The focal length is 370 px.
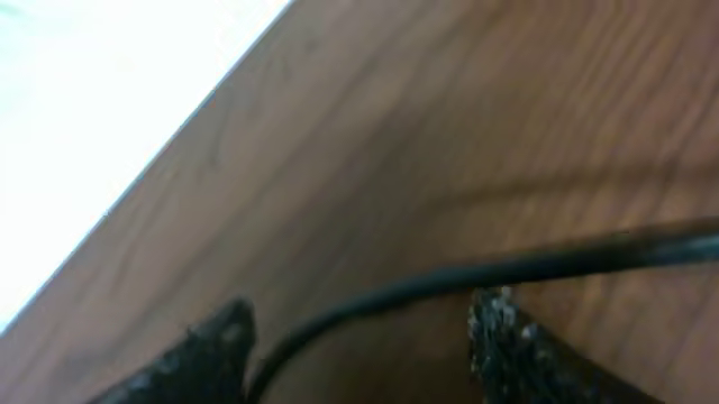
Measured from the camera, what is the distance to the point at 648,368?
0.267 feet

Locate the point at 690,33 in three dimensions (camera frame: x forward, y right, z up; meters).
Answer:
(0.117, 0.108, 0.054)

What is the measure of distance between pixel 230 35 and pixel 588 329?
0.778ft

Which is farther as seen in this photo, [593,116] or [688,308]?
[593,116]

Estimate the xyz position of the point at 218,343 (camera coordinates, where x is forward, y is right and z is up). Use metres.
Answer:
(0.070, -0.027, -0.028)

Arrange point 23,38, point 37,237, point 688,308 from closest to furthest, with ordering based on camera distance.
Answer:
point 688,308
point 23,38
point 37,237

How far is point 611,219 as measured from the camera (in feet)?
0.327

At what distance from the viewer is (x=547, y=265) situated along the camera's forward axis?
0.100 metres

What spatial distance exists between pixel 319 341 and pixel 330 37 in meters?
0.166

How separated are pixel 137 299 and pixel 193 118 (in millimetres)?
116

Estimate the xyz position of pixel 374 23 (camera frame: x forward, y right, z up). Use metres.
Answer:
(0.196, 0.010, 0.096)

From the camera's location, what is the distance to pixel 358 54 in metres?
0.189

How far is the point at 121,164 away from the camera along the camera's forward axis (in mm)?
211

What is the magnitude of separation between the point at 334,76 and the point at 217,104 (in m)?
0.083

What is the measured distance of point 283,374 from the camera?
0.387ft

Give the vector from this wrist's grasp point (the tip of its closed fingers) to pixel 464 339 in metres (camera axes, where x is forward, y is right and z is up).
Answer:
(0.005, 0.030, -0.004)

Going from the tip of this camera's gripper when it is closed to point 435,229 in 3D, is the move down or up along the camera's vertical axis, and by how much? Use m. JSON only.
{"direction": "up", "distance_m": 0.025}

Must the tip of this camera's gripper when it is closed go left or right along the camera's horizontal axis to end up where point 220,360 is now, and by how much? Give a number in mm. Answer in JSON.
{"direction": "left", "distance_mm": 26}

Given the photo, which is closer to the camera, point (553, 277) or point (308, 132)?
point (553, 277)

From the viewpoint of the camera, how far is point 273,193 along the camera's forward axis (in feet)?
0.536

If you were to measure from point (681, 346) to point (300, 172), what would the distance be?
0.135 m

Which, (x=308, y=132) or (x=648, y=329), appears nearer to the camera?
(x=648, y=329)

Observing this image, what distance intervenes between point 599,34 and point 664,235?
0.264ft

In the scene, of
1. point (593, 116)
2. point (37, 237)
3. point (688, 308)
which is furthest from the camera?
point (37, 237)

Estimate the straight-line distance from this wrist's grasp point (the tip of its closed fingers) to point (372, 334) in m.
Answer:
0.019

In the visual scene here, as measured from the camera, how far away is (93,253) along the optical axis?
20.2 centimetres

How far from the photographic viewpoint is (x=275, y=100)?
199 mm
